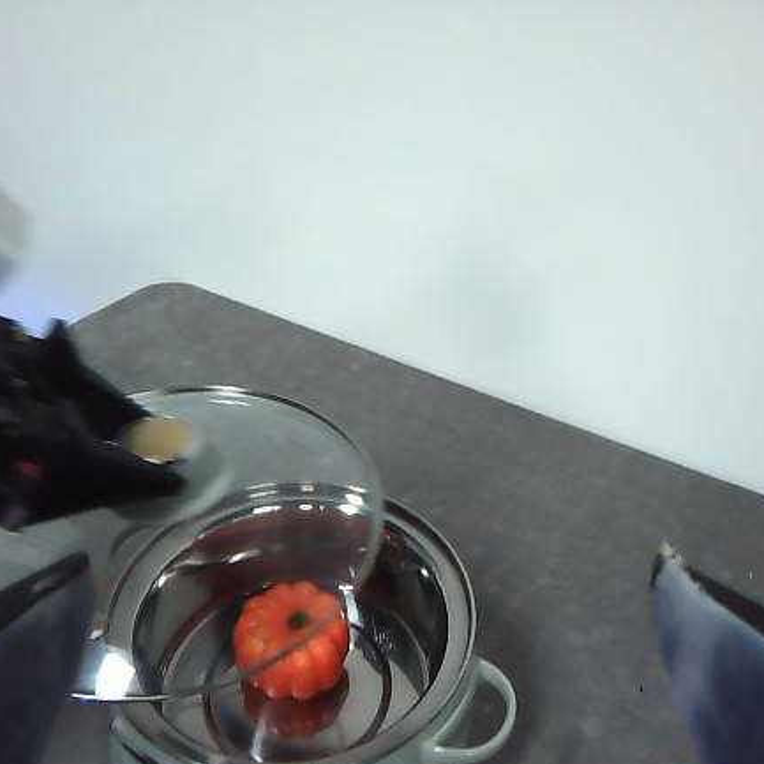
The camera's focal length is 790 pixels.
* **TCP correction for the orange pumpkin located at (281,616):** Left: 64 millimeters; down: 249 millimeters
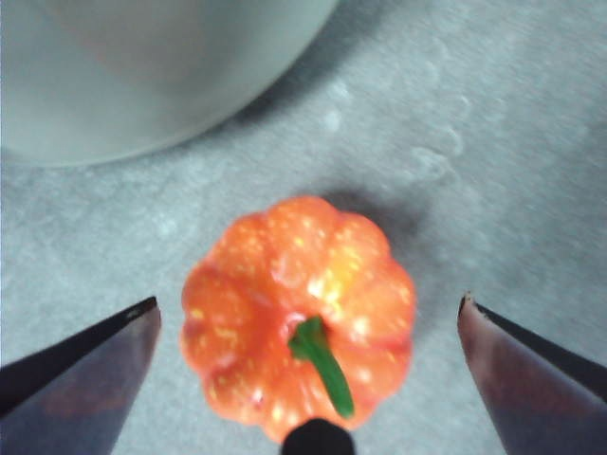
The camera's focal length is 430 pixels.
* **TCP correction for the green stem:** Left: 1 millimeter; down: 5 millimeters
